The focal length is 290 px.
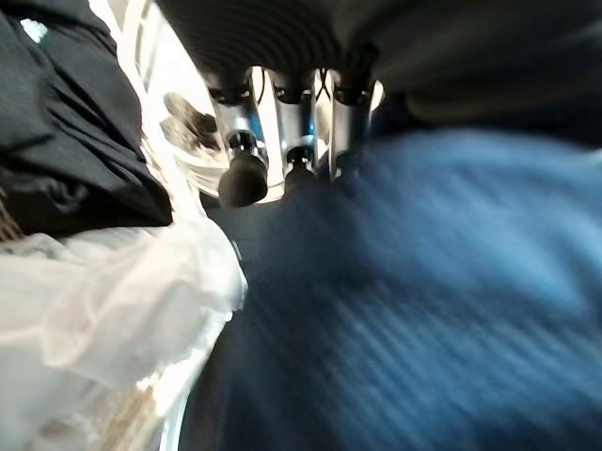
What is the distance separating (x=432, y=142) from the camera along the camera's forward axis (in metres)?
0.096

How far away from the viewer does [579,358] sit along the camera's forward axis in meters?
0.092

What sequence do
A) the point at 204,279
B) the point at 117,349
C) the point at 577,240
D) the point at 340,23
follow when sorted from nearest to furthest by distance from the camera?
the point at 340,23 < the point at 577,240 < the point at 117,349 < the point at 204,279

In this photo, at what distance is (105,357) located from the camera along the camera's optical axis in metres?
0.119

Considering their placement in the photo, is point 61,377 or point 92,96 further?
point 92,96

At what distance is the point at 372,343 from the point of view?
0.105 m

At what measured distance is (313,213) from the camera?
4.09 inches

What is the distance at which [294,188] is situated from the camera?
111 millimetres

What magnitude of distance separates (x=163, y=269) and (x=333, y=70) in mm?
116

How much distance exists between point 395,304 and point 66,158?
0.167m

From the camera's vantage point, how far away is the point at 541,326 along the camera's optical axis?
0.099m

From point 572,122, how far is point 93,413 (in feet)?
0.628

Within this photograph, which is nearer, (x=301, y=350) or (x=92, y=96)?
(x=301, y=350)

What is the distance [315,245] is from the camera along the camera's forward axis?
0.098m

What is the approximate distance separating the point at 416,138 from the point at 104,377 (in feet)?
0.490

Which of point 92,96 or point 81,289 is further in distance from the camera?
point 92,96

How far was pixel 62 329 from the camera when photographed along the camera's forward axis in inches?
4.42

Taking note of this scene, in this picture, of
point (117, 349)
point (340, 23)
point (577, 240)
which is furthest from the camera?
point (117, 349)

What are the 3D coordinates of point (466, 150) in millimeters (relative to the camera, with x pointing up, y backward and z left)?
(29, -93, -50)

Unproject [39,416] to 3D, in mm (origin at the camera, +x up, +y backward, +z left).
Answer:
(-63, -105, 97)

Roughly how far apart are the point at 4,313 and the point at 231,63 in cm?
12.0

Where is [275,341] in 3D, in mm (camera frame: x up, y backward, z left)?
(-37, -110, 12)

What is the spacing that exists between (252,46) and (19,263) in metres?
0.133
